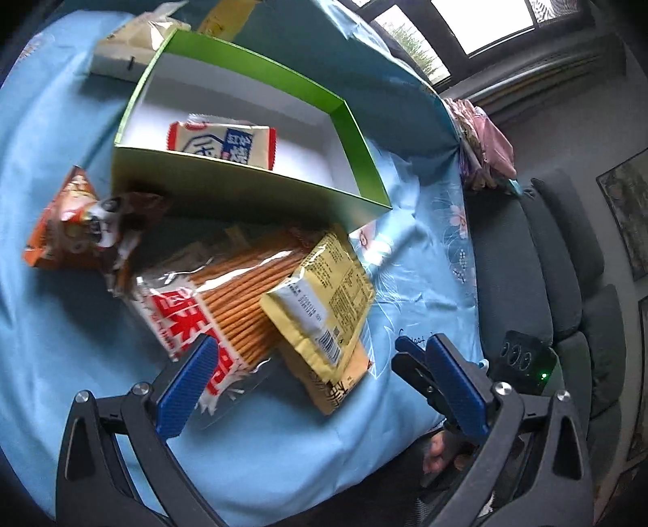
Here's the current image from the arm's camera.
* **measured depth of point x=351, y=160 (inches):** 12
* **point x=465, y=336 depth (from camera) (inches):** 22
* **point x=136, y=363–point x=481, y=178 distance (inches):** 39
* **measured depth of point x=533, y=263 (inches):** 26
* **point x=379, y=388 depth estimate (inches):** 9
